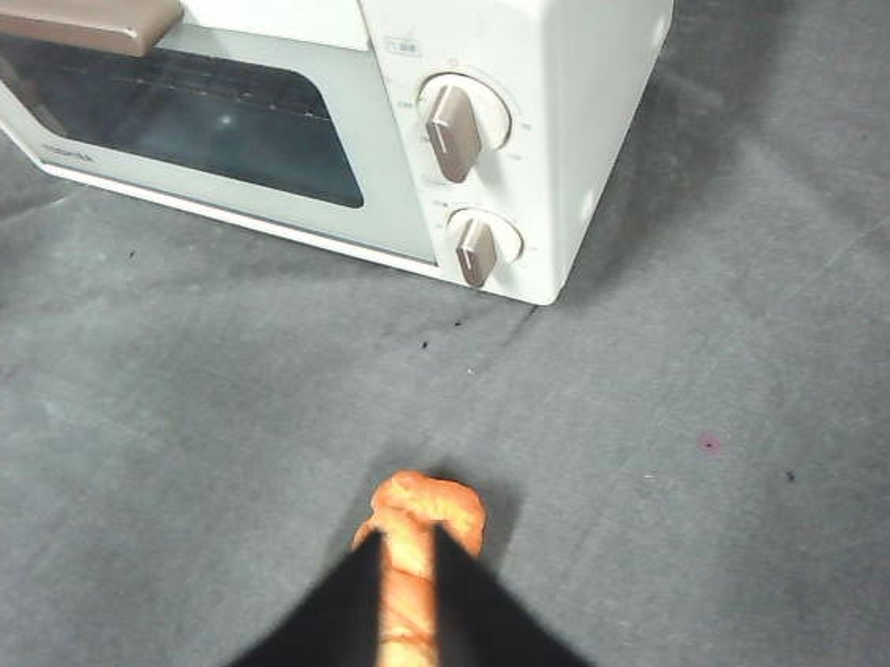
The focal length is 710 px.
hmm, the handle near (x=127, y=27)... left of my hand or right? Left
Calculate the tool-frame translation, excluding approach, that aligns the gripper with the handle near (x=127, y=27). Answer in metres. Left: 0.103 metres, up: 0.097 metres
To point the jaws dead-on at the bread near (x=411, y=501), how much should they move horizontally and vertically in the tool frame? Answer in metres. Right: 0.003 metres, down: 0.100 metres
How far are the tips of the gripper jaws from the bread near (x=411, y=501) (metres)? About 0.206 metres
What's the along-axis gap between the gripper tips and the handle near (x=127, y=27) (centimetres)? About 19.0 centimetres
